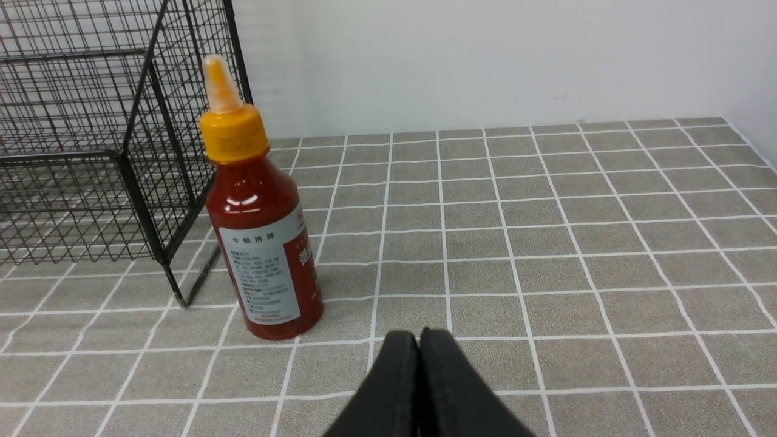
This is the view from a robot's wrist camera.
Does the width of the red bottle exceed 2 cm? yes
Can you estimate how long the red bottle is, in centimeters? 17.6 cm
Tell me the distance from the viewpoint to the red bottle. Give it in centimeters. 30.5 cm
